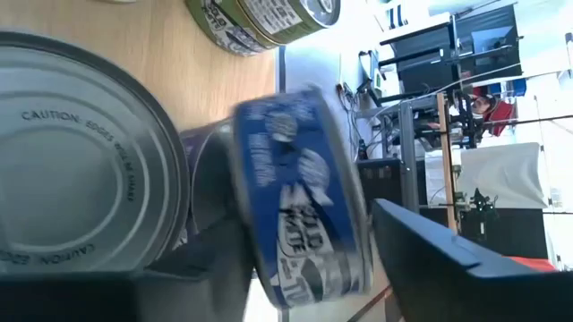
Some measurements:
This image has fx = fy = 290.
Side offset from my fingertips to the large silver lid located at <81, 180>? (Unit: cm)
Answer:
Something like 7 cm to the left.
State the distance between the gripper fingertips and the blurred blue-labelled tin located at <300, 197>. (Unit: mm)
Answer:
It's 25 mm.
